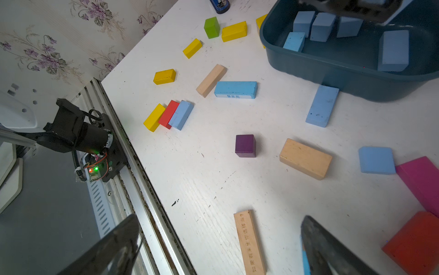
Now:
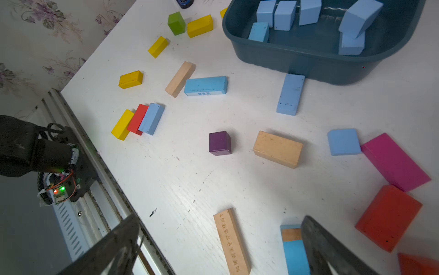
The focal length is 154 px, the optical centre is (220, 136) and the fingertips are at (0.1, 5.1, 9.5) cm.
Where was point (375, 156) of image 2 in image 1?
[411, 179]
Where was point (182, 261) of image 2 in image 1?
[199, 252]
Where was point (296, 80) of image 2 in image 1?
[329, 92]
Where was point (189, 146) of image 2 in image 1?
[215, 144]
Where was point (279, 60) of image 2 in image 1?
[313, 70]
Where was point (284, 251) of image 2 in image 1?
[303, 260]
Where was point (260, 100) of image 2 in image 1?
[290, 108]
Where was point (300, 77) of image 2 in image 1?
[334, 89]
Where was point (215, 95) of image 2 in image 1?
[244, 99]
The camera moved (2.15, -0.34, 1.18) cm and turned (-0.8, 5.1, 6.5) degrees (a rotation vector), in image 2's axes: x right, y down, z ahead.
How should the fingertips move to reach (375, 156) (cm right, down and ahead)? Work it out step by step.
In image 1: (411, 179)
Lens distortion: small
With the camera's turn undone = (411, 179) rotated by (0.8, -5.1, -6.5) degrees = (382, 154)
Parallax in x = 382 − 375 = 7 px, too small to triangulate
Depth by eye ≈ 18.8 cm
Right of the camera = (x − centre x) × depth / focal length = (375 − 220) × 18.8 / 154 = 18.9 cm
Down from the camera = (y − centre y) × depth / focal length = (156 − 136) × 18.8 / 154 = 2.4 cm
From the fingertips = (right, down, depth) − fingertips = (18.9, 2.4, 18.8) − (0.1, 5.1, 9.5) = (18.8, -2.7, 9.3) cm
Between the fingers? no
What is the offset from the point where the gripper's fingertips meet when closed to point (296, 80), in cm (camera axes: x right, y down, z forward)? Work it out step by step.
In image 1: (329, 92)
Lens distortion: small
With the camera's turn undone = (329, 92) rotated by (0.8, -5.1, -6.5) degrees = (305, 81)
Parallax in x = 305 − 296 = 9 px, too small to triangulate
Depth by eye ≈ 24.7 cm
Right of the camera ≈ 12.2 cm
Down from the camera ≈ -8.3 cm
From the fingertips = (right, down, depth) − fingertips = (12.2, -8.3, 24.7) − (0.1, 5.1, 9.5) = (12.1, -13.4, 15.2) cm
Between the fingers? no
